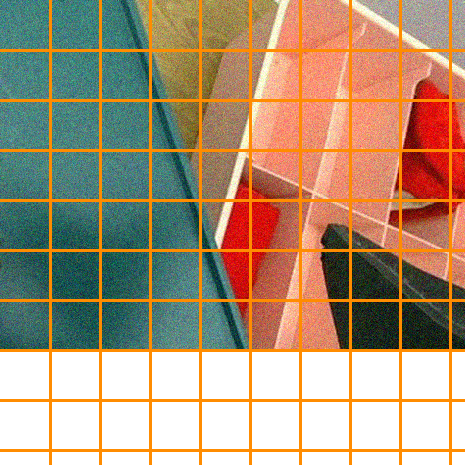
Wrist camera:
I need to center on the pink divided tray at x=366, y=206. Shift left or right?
Right
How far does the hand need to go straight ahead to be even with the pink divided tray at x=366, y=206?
13.8 cm
